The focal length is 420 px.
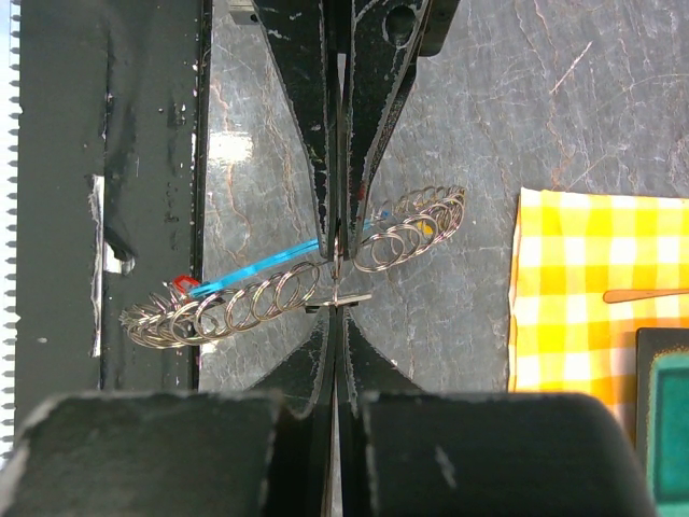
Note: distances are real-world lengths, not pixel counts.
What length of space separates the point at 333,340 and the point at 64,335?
257 millimetres

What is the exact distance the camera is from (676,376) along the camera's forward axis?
1.252 ft

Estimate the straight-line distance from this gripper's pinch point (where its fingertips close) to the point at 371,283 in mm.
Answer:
188

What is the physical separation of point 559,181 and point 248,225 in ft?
0.895

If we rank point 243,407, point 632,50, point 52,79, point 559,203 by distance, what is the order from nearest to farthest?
1. point 243,407
2. point 52,79
3. point 559,203
4. point 632,50

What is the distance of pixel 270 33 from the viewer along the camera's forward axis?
0.343ft

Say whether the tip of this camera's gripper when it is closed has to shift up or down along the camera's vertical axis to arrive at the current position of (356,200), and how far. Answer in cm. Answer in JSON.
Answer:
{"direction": "up", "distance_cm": 3.9}

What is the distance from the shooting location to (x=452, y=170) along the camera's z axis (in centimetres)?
35.0

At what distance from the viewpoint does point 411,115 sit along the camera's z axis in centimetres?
34.3

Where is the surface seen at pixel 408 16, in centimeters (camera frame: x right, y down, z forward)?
(1.6, -5.8, 10.0)

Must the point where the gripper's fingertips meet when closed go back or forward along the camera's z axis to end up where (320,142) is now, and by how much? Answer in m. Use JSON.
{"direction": "back", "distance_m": 0.026}

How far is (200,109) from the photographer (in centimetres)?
30.9

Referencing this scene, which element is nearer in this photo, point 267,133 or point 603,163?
point 267,133

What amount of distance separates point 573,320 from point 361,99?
1.101 ft

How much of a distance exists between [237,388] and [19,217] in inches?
7.46

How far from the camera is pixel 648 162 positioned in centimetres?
39.2

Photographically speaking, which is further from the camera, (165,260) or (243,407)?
(165,260)

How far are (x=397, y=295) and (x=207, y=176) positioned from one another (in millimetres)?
173

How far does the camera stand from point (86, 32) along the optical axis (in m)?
0.290

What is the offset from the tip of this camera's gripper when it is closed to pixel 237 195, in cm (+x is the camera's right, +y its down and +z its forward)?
(-7.7, -6.9, 16.5)

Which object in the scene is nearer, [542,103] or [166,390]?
[166,390]

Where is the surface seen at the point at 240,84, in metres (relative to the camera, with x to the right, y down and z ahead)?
(-0.077, -0.132, 0.315)

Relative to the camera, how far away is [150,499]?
2.9 cm

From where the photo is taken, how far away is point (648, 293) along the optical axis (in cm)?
38.6

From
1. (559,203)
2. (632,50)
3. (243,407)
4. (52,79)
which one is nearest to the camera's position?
(243,407)

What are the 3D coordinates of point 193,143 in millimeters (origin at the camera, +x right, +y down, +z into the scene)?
(-109, -85, 307)

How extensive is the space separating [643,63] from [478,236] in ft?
0.783
